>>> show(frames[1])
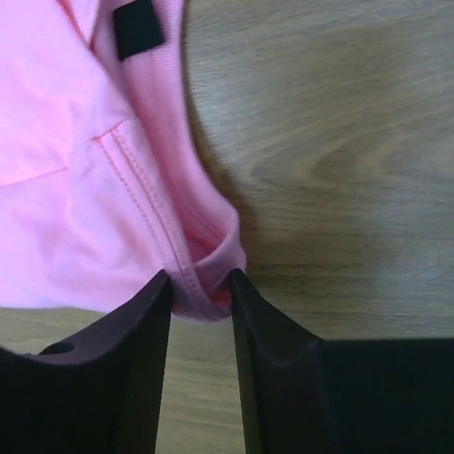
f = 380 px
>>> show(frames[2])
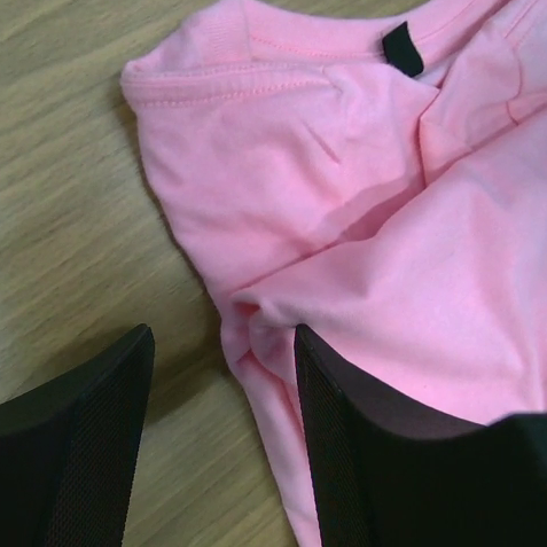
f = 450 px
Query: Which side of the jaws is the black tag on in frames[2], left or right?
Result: right
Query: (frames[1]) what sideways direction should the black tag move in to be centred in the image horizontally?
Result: right
